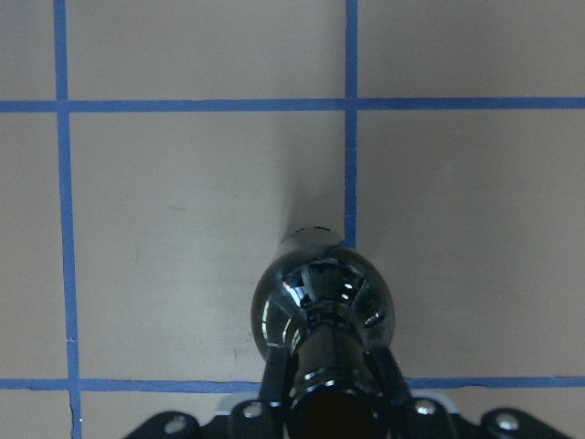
The point at column 495, row 420 and the point at column 457, row 318: which of them is farther from the lens?
point at column 457, row 318
The point at column 372, row 392 further away than the point at column 62, row 186? Answer yes or no.
No.
Where along the depth axis is the point at column 527, row 156, counting from the camera, in inches?
13.9
